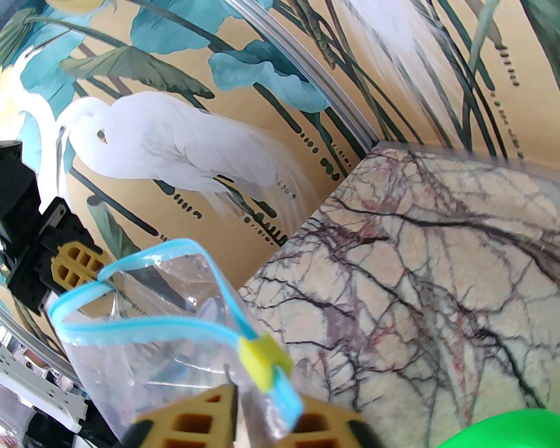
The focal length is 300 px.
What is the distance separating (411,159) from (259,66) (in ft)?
1.177

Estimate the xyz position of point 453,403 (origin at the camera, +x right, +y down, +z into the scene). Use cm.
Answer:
(17.3, 15.2, 16.7)

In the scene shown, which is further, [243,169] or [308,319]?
[243,169]

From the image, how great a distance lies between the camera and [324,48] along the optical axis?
0.472m

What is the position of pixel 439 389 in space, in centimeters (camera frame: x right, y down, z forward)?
(16.8, 14.6, 18.8)

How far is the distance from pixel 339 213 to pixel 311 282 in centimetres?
14.9

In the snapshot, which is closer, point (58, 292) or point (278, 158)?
point (58, 292)

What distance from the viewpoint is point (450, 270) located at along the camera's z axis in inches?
10.48

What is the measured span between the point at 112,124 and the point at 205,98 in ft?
0.657

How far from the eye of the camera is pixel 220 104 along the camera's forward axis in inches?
22.20

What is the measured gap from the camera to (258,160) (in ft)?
2.010

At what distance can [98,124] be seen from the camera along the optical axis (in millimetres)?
521

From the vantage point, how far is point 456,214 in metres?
0.304

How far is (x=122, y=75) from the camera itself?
50.1 cm

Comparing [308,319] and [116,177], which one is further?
[116,177]

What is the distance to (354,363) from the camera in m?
0.287

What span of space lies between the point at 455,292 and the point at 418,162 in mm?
262

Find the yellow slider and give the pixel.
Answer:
(264,356)
